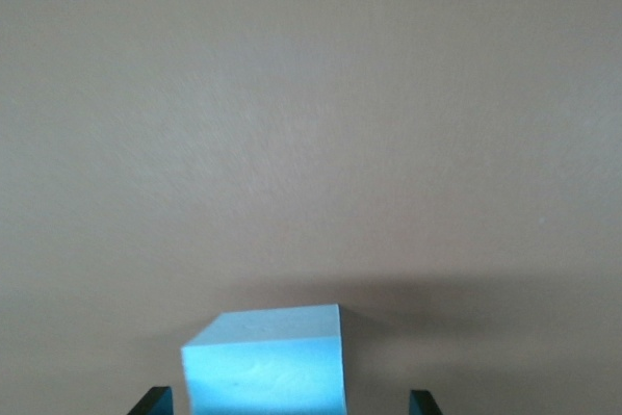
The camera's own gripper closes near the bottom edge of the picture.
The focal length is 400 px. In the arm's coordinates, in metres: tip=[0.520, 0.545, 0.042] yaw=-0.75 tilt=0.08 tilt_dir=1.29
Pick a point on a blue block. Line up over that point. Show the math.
Blue block: at (267, 399)
Where the gripper would land: (294, 397)
Gap right in the image ≈ -0.008 m
Gap up in the image ≈ 0.007 m
Image right, in the arm's axes = (cos(yaw), sin(yaw)) = (cos(-0.75), sin(-0.75)) = (0.732, -0.682)
Image up, in the arm's axes = (-sin(yaw), cos(yaw)) = (0.682, 0.732)
Move = gap right × image right + gap up × image up = -0.008 × (0.732, -0.682) + 0.007 × (0.682, 0.732) = (-0.001, 0.011) m
Goal = tip + move = (0.520, 0.545) + (-0.001, 0.011) = (0.519, 0.556) m
Distance to move = √((-0.001)² + 0.011²) = 0.011 m
Lined up already (within 0.02 m)? 0.011 < 0.02, so yes
